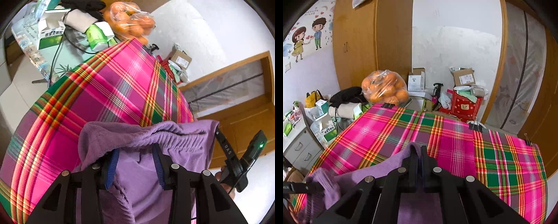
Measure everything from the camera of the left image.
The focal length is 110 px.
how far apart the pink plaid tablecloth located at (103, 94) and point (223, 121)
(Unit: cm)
The distance is about 178.0 centimetres.
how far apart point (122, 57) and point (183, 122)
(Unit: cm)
The distance is about 29.3 centimetres.
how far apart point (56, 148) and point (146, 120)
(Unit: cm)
The distance is about 16.8 centimetres.
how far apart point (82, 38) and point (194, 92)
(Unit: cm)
The distance is about 163.8 centimetres.
